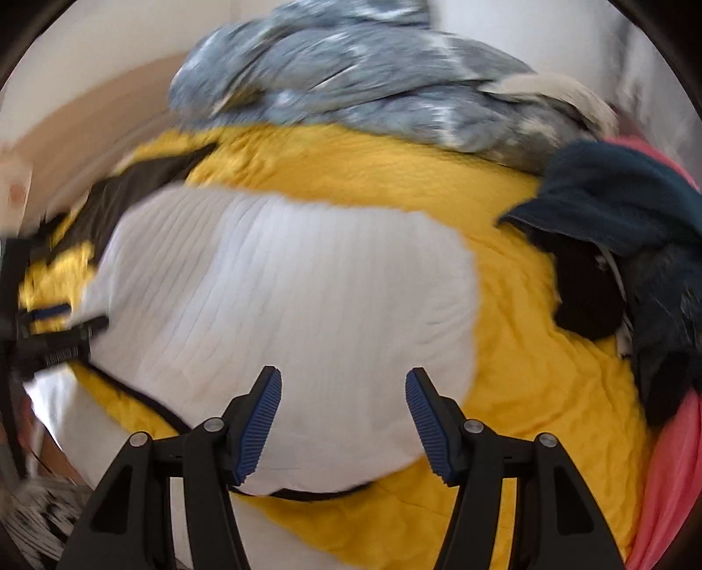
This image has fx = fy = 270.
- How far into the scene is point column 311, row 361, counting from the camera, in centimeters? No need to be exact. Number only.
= 17
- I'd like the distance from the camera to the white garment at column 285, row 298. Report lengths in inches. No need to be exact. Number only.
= 8
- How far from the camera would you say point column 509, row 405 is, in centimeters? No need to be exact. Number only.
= 16
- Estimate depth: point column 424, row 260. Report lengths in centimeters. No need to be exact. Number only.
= 20
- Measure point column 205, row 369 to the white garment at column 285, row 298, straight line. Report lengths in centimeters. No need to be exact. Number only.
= 8
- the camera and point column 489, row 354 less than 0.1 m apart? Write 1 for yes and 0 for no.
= 0
